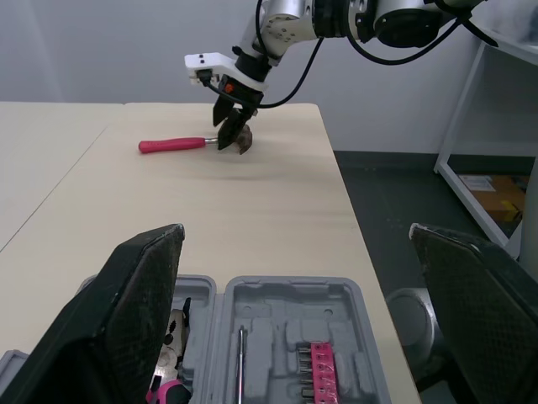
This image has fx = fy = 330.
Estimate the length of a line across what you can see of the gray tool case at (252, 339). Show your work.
Actual size ~ 14.0 cm
Edge pixels: (188, 339), (373, 339)
Size in pixels = 373 - 188 = 185 px
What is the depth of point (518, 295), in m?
0.061
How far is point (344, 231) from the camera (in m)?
0.382
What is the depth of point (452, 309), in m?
0.079
